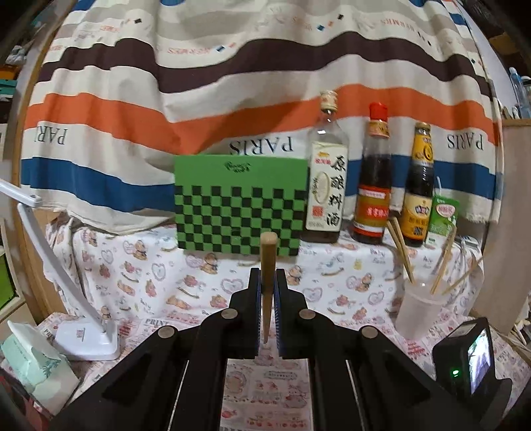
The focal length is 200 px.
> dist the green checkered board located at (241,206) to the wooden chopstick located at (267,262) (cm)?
Approximately 16.7 cm
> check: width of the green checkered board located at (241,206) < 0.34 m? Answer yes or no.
Yes
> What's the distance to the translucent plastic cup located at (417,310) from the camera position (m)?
Approximately 0.246 m
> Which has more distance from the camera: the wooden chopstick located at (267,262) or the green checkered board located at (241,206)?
The green checkered board
